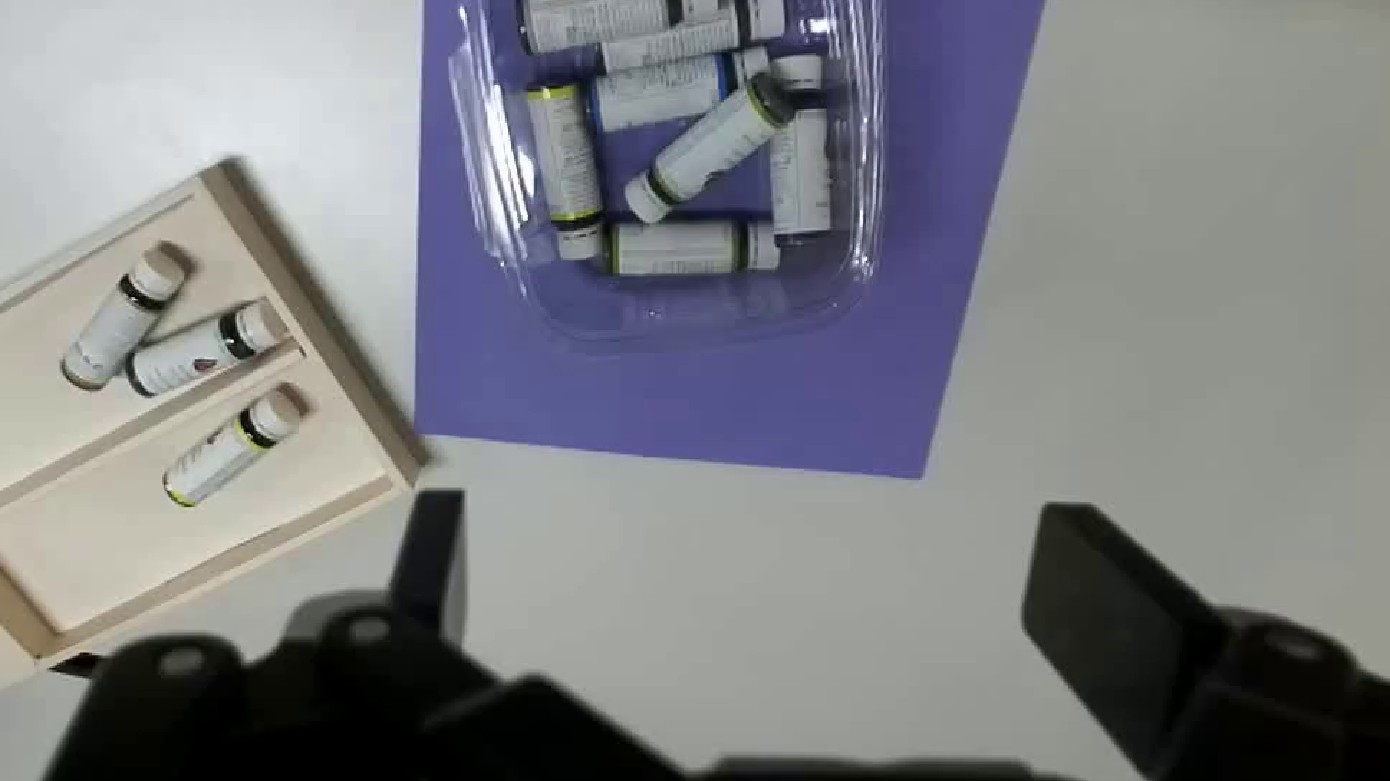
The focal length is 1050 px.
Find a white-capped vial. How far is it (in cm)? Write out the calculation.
Pixel: (203, 470)
Opposite edges: (168, 496), (295, 401)
Size in pixels = sqrt((295 - 168)^2 + (496 - 401)^2) = 159 px
Actual size ≈ 8.4 cm
Distance from the camera = focal length * actual size / size in pixels = 1050 * 8.4 / 159 = 55.5 cm
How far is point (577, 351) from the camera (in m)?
0.50
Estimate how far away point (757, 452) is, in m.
0.54
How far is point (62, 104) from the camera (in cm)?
48.7
